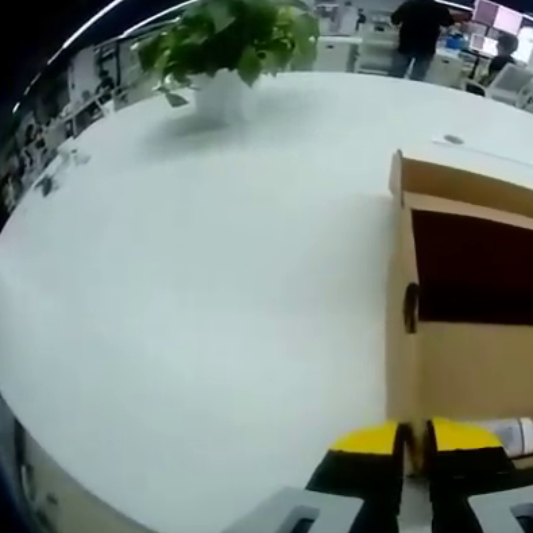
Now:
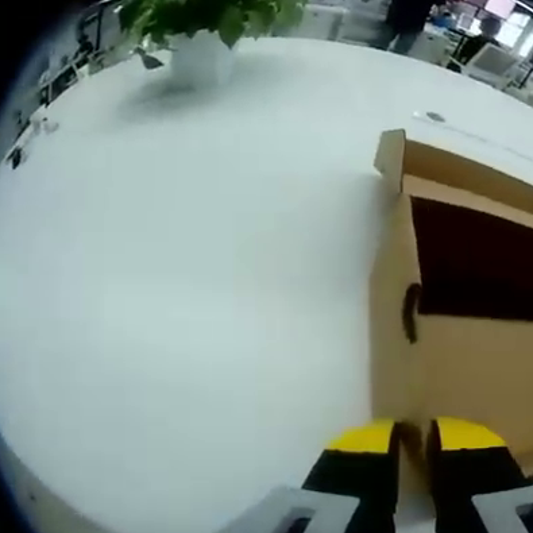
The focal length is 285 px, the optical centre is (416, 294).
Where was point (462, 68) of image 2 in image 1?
[485, 90]
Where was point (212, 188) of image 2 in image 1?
[243, 217]
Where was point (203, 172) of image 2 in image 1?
[234, 202]
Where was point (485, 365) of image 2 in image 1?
[504, 372]
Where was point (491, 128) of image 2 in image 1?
[509, 146]
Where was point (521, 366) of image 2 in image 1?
out of view
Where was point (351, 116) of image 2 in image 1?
[371, 145]
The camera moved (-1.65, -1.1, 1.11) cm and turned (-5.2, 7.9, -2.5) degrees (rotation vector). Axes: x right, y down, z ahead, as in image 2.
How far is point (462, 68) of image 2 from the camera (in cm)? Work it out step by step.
In image 1: (485, 90)
Lens distortion: too large to triangulate
Depth ≈ 192.5 cm
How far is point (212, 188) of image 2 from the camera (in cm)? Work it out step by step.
In image 1: (243, 217)
Lens distortion: too large to triangulate
Depth ≈ 21.5 cm
